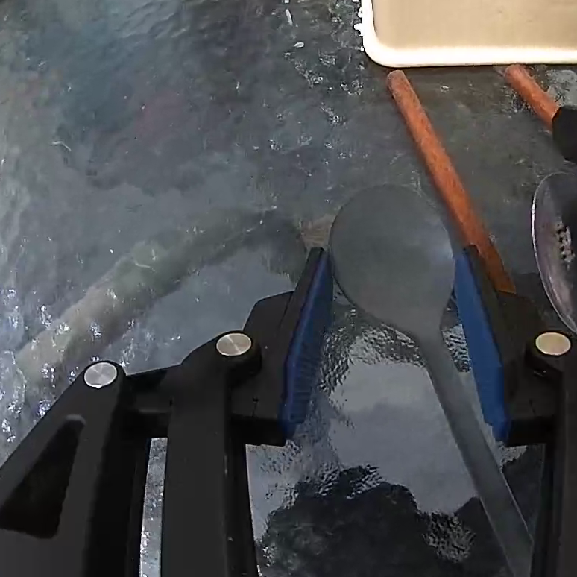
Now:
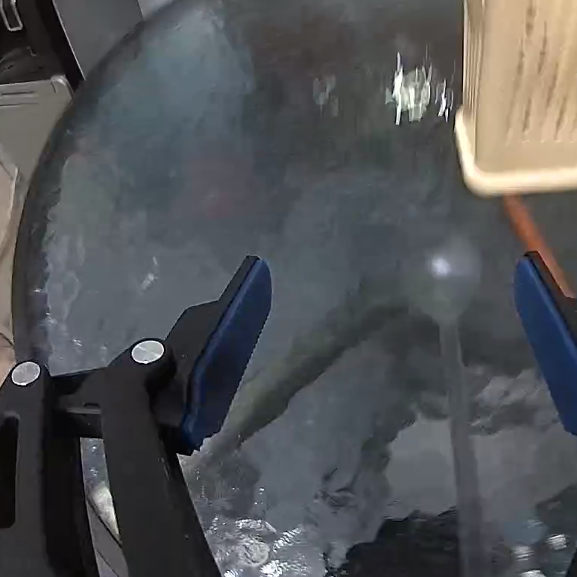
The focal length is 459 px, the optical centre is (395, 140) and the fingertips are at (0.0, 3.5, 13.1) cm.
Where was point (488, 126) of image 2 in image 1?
out of view
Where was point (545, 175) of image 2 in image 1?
[472, 46]
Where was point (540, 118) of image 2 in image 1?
out of view
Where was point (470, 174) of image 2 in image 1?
[372, 47]
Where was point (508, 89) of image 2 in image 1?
out of view
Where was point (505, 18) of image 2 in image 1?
out of view
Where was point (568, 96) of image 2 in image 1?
out of view
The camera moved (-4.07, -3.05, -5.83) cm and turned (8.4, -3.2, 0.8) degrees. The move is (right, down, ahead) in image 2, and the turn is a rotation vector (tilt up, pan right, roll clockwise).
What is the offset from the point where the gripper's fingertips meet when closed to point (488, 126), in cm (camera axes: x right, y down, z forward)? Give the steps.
Match in image 1: out of view, so can't triangulate
Depth ~ 21.1 cm
Right of the camera = (x - centre x) * depth / focal length = (488 - 395) * 21.1 / 459 = 4.3 cm
Down from the camera = (y - centre y) * depth / focal length = (126 - 140) * 21.1 / 459 = -0.6 cm
Offset = (right, down, depth) - fingertips = (4.3, -0.6, 21.1) - (0.0, 3.5, 13.1) = (4.3, -4.1, 8.0) cm
If I closed now, would that point be between the fingertips? no
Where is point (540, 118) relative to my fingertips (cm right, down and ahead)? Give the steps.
Match in image 1: out of view, so can't triangulate
Depth ~ 20.6 cm
Right of the camera ~ 6.8 cm
Down from the camera ~ -1.0 cm
Offset = (right, down, depth) - fingertips = (6.8, -1.0, 20.6) - (0.0, 3.5, 13.1) = (6.8, -4.5, 7.5) cm
If I closed now, would that point be between the fingertips? no
